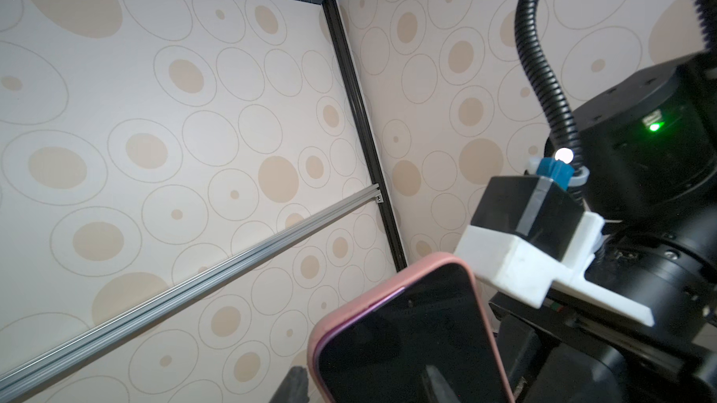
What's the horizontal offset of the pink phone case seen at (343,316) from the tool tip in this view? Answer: 6 mm to the left
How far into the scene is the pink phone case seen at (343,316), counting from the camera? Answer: 102 mm
